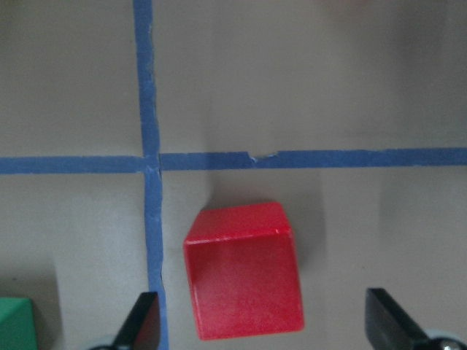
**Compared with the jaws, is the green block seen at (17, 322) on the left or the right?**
Left!

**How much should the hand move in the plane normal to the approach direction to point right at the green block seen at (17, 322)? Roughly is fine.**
Move the gripper 14cm left and 3cm down.

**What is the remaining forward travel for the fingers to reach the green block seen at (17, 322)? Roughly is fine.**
3cm from the fingertips.

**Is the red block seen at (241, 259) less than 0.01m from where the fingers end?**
no

